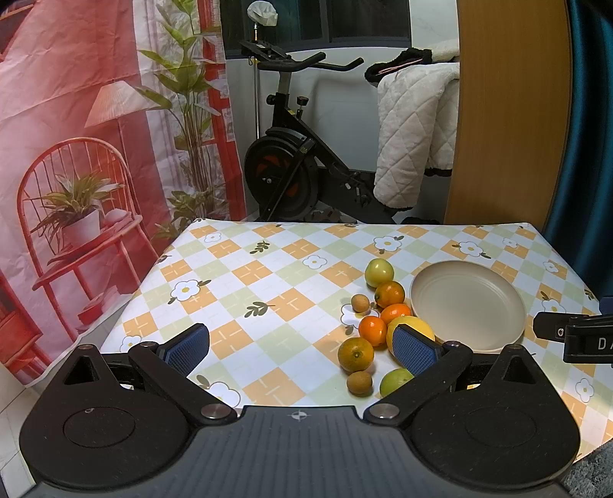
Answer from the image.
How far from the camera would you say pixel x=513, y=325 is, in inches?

It's 12.7 in away.

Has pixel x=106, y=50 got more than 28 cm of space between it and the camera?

yep

